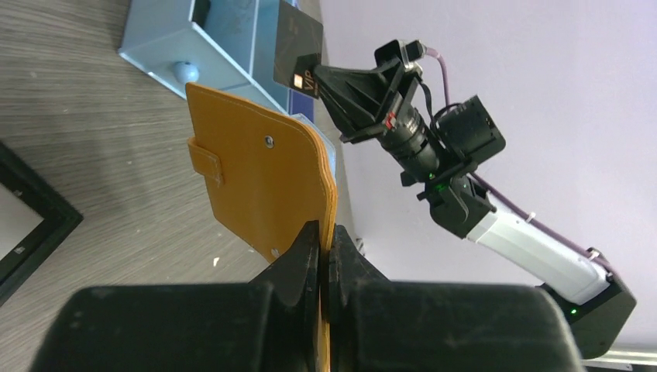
Which of these is closer to the viewer: the spot at pixel (x=304, y=242) or the dark card at (x=298, y=48)? -> The closer one is the spot at pixel (x=304, y=242).
depth of the spot at pixel (x=603, y=287) -> 40.2 cm.
Which is at less depth: the spot at pixel (x=616, y=164) or the spot at pixel (x=145, y=128)? -> I'd say the spot at pixel (x=145, y=128).
What is the depth value of the spot at pixel (x=208, y=33)? -> Somewhere near 33.0 cm.
How much distance separates the camera from the spot at pixel (x=612, y=340)? -> Roughly 42.2 cm.
